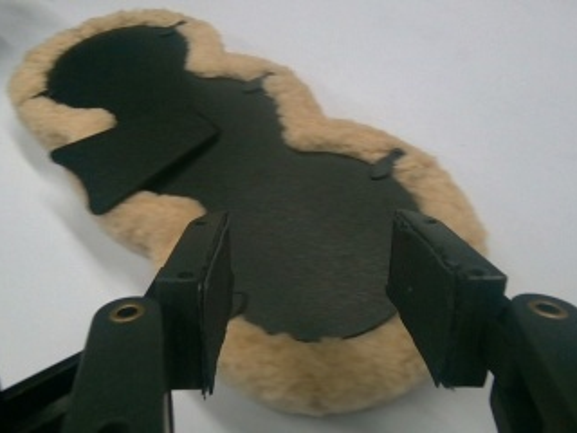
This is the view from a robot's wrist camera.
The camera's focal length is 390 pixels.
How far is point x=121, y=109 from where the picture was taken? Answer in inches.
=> Approximately 8.1 inches.
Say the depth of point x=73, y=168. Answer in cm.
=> Close to 17.8 centimeters.
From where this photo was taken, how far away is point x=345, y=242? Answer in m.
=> Around 0.156 meters.
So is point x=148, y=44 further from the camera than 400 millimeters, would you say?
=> No
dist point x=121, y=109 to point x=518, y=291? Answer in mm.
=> About 210 millimeters apart.
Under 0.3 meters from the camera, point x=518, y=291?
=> Yes
